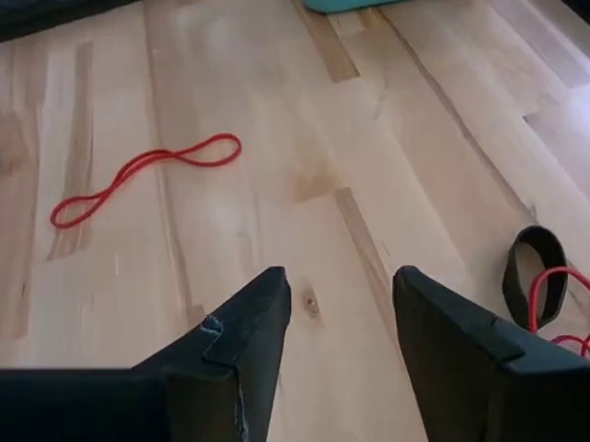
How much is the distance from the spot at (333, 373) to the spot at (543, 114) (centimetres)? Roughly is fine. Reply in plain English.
About 23 centimetres apart.

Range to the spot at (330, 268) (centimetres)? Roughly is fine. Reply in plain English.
I'd estimate 24 centimetres.

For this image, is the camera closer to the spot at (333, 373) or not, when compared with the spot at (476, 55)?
Yes.

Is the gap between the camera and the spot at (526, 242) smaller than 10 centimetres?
No.

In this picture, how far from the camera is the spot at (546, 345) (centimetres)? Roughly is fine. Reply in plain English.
Maybe 6 centimetres.

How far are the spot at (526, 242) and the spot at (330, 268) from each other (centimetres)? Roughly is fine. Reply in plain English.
The distance is about 11 centimetres.

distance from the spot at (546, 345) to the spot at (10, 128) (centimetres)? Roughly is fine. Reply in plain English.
Roughly 41 centimetres in a straight line.

